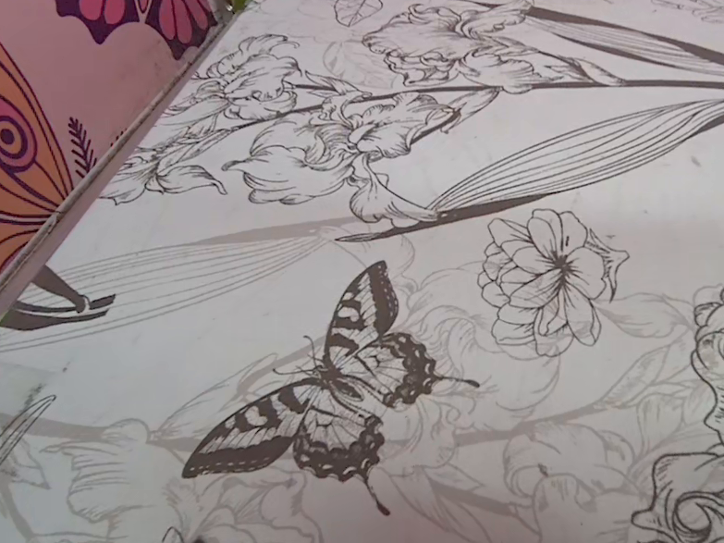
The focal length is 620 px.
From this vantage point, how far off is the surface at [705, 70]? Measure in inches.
Close to 10.7 in.
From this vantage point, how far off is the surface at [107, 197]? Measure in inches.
Close to 11.9 in.
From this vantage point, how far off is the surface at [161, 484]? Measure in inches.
Close to 8.3 in.
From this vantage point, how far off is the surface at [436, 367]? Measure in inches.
Close to 8.3 in.
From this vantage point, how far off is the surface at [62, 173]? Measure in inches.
Close to 15.3 in.
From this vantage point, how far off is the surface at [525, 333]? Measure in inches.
Close to 8.3 in.
